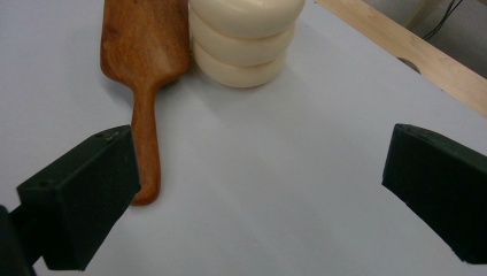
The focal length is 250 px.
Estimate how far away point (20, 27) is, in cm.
27.5
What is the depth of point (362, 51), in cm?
32.2
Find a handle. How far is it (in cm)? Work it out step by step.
Pixel: (144, 130)
Edges: (146, 92), (146, 204)
Size in pixels = 204 − 92 = 112 px
Actual size ≈ 9.5 cm
Depth = focal length × actual size / size in pixels = 250 × 9.5 / 112 = 21.2 cm
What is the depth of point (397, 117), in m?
0.276
